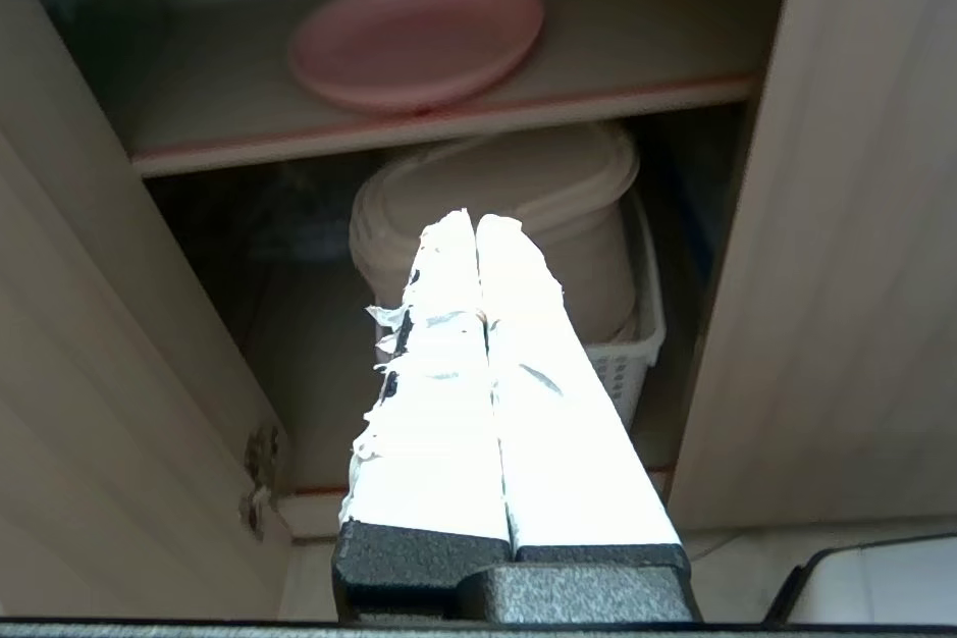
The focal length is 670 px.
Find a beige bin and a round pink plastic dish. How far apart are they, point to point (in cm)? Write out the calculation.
Beige bin: pixel (551, 175), depth ≈ 53.5 cm
Round pink plastic dish: pixel (415, 40), depth ≈ 53.8 cm
Difference across the image ≈ 15.6 cm
Depth difference = 53.8 - 53.5 = 0.3 cm
Distance = sqrt(difference across the image^2 + depth difference^2) = sqrt(15.6^2 + 0.3^2) = 15.6 cm
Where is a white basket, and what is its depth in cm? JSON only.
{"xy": [624, 361], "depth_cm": 57.6}
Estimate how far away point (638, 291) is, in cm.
63.4
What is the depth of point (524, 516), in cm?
7.0
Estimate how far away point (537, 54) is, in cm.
50.0
